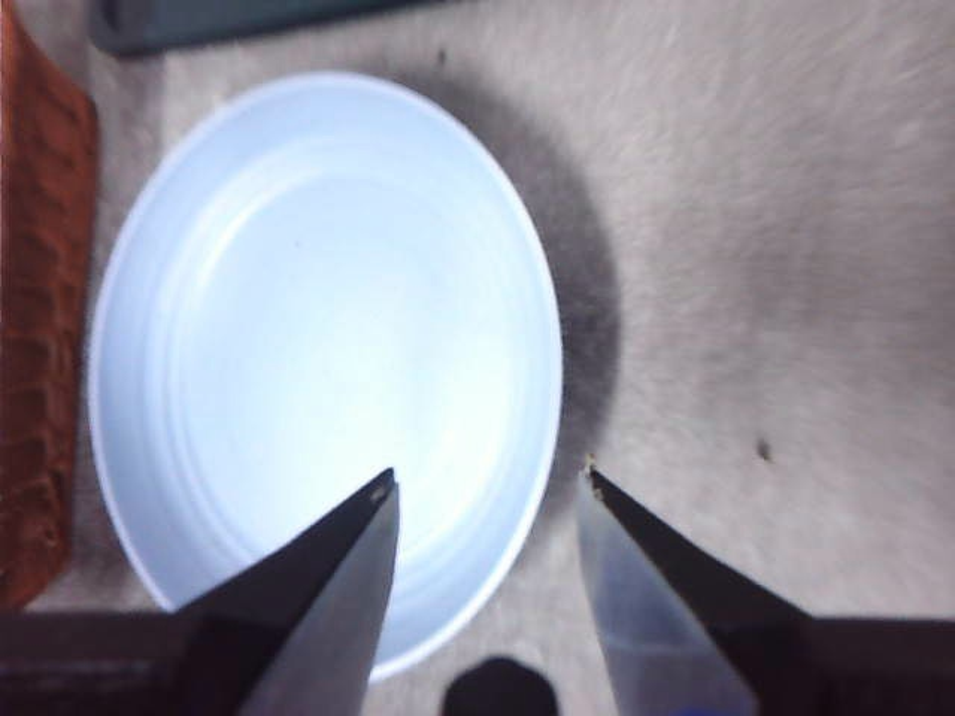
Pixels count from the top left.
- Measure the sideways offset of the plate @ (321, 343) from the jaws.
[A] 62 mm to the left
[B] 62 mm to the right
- [A]
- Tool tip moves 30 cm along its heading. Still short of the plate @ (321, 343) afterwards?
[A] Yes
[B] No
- [B]
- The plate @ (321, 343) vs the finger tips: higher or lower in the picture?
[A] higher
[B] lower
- [A]
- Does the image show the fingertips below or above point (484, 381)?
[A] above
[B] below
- [B]
